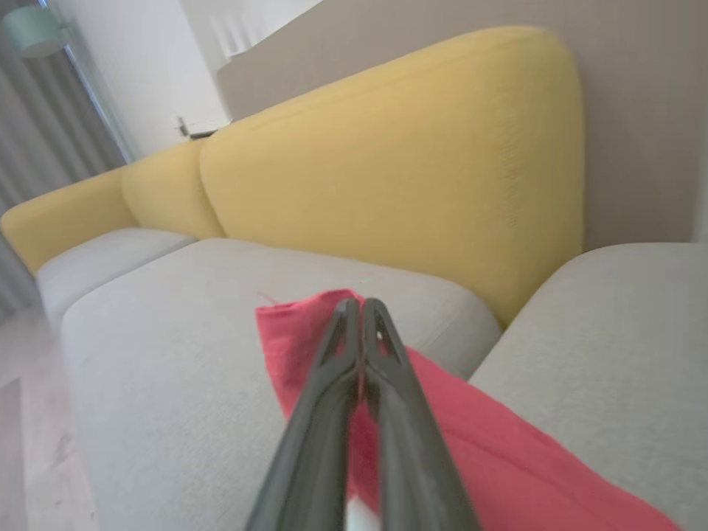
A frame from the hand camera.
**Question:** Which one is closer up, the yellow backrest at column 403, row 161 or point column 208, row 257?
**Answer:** the yellow backrest at column 403, row 161

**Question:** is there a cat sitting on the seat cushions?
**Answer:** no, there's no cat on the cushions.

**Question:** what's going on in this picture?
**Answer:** a gripper is holding up a piece of red cloth over a couch with grey seats and a yellow back.

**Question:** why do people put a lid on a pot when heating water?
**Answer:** a lid keeps the heat in, so the water boils faster.

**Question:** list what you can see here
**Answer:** couch, red cloth, gripper fingers, curtain, lamp-like green object, floor, walls

